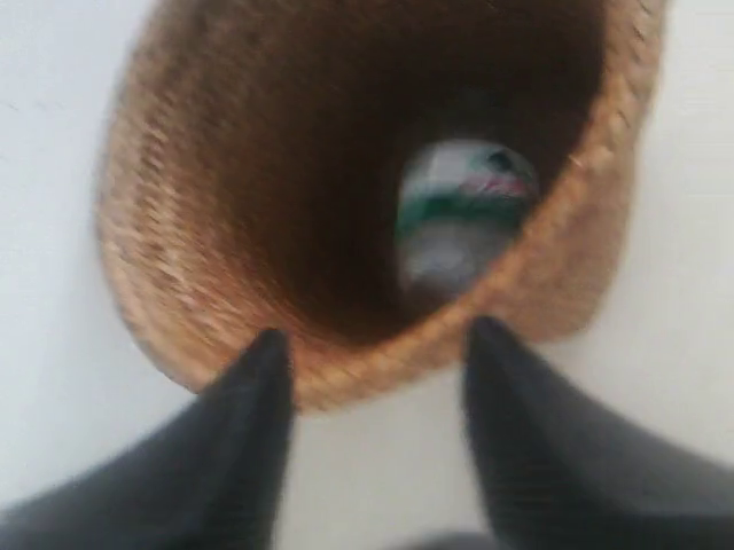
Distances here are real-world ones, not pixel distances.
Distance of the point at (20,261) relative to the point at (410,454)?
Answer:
Approx. 27.6 cm.
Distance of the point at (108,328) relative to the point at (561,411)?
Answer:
Approx. 31.7 cm.
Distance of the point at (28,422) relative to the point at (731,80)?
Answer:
Approx. 47.1 cm.
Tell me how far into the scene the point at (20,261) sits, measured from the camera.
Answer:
Approx. 29.9 cm.
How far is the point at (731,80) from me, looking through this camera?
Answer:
Approx. 36.1 cm.
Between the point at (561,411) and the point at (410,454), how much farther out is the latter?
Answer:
Approx. 32.3 cm.
